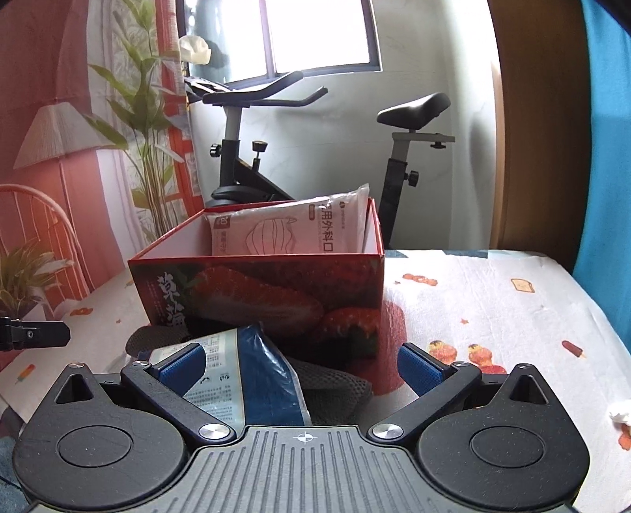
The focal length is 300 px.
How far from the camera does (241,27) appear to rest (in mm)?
1078

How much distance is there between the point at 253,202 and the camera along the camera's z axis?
1.011m

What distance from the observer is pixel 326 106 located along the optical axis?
106.0cm

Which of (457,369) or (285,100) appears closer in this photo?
(457,369)

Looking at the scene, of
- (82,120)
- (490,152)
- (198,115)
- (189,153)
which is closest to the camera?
(82,120)

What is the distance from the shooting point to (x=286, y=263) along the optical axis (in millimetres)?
280

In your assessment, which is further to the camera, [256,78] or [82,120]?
[256,78]

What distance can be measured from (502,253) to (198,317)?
1.908 feet

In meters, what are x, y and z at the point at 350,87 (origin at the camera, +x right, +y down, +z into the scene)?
(0.188, -0.754, 0.998)

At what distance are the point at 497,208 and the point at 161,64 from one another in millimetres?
991

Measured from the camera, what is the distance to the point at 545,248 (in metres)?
0.524

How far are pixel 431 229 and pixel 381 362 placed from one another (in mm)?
1031

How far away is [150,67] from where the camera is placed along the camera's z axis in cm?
59.6

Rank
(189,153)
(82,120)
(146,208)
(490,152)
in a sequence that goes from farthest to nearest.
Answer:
(189,153) > (146,208) > (490,152) > (82,120)

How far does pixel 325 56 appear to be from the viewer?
1.079m

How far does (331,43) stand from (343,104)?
1.240 feet

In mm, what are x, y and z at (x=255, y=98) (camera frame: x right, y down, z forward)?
(-127, -467, 671)

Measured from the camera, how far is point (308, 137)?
1137mm

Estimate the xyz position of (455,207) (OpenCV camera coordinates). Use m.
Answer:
(0.606, -0.271, 1.042)

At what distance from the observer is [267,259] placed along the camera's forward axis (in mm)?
283

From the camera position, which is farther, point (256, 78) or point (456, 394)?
point (256, 78)

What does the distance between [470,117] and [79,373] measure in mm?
994

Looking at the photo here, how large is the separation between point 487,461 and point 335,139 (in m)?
1.228
